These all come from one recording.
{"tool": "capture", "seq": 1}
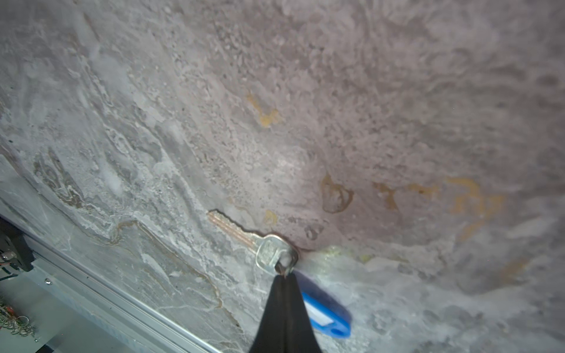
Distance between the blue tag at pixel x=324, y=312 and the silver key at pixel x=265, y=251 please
That's roughly 4.4 cm.
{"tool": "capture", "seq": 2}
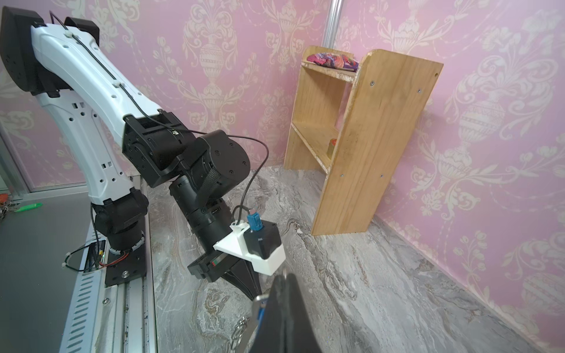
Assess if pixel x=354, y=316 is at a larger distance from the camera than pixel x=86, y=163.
yes
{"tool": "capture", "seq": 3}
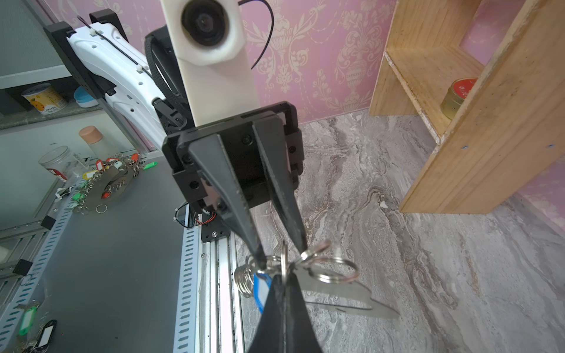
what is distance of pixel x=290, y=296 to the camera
Estimated at 7.7 cm.
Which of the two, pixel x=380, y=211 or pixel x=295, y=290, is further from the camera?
Pixel x=380, y=211 is further away.
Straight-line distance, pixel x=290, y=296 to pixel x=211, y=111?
Roughly 11.4 cm.
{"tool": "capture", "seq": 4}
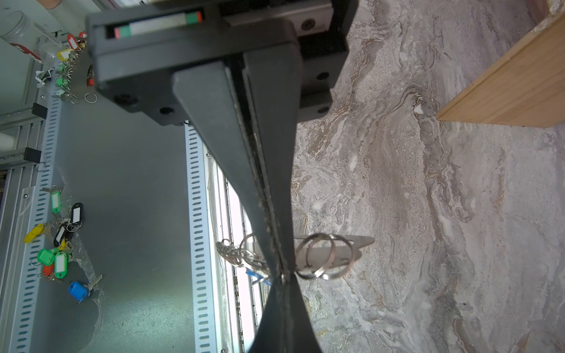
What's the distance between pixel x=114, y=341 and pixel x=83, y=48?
Roughly 67.3 cm in a straight line.
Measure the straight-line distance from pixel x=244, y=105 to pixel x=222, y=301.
About 40.2 cm apart.
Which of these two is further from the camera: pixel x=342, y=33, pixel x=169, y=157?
Looks like pixel x=169, y=157.
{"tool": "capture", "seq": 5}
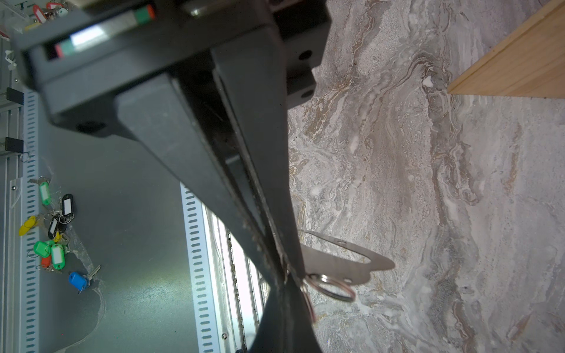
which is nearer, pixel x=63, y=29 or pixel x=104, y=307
Pixel x=63, y=29 is the nearer one.
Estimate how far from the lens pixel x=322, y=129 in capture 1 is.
Its depth is about 7.2 cm.
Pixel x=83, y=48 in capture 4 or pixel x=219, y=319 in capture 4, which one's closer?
The closer one is pixel x=219, y=319 in capture 4.
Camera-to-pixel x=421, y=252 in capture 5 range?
Its depth is about 34.0 cm.
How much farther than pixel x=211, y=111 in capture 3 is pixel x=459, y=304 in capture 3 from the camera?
23.8 cm more distance.
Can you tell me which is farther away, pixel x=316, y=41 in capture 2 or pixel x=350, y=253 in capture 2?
Pixel x=316, y=41 in capture 2 is the farther one.
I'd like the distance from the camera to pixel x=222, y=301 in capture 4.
That's 37.0 cm.
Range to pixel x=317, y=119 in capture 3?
About 83.3 cm.
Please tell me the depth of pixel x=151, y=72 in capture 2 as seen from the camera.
That's 61.2 cm.
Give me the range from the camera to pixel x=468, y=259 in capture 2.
Pixel x=468, y=259 in capture 2 sits about 55.5 cm away.
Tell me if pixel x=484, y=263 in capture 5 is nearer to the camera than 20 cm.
no
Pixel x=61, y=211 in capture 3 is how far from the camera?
Close to 58.9 cm.
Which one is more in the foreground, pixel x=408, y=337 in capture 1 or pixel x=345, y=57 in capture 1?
That's pixel x=345, y=57 in capture 1.
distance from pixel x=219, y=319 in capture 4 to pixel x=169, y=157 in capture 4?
approx 33.1 cm
